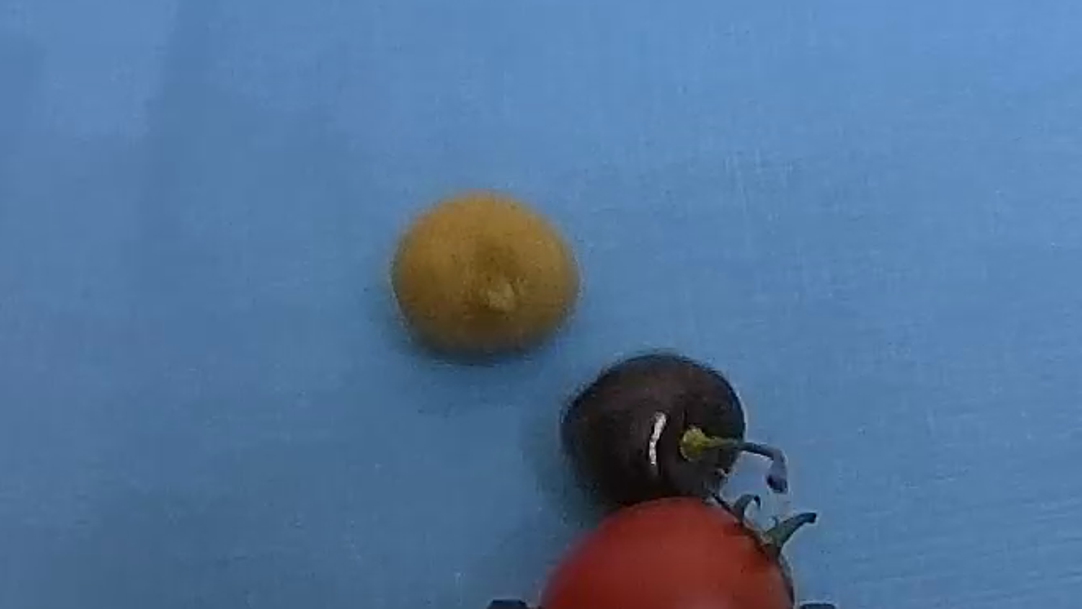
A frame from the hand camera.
Given that the red tomato located at (669, 606) won't move, must the yellow-green fruit located at (478, 268) go left or right to reach it?
right
From the red tomato located at (669, 606), which vertical direction in the image leads to the yellow-green fruit located at (478, 268)? Say up or down.
up
Is the yellow-green fruit located at (478, 268) thinner than 4 cm in width? Yes or no?
yes
